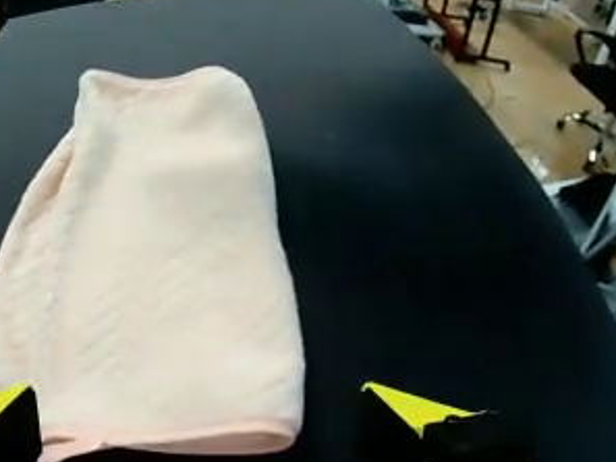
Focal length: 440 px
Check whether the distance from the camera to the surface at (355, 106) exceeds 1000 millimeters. No
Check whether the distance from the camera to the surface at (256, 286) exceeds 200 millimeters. Yes
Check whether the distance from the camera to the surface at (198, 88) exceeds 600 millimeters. No
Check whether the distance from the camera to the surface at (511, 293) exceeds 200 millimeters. Yes
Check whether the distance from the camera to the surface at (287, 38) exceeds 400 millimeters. Yes
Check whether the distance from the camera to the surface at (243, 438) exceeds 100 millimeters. Yes
